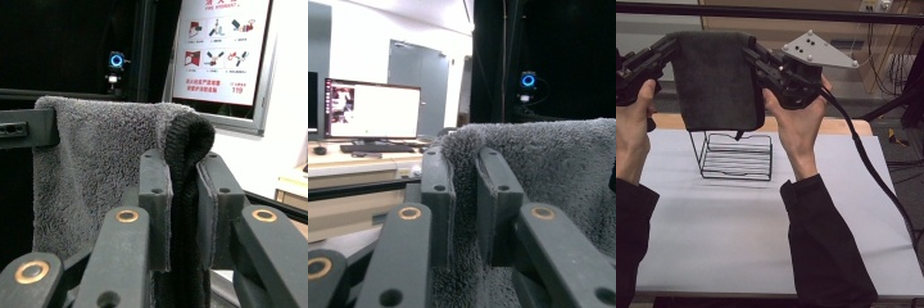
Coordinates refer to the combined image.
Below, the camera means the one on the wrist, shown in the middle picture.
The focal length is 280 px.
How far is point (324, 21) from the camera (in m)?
1.703
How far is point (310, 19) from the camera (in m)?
1.670
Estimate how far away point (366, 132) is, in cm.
180.7
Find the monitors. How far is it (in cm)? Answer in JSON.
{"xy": [371, 109], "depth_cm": 177.8}
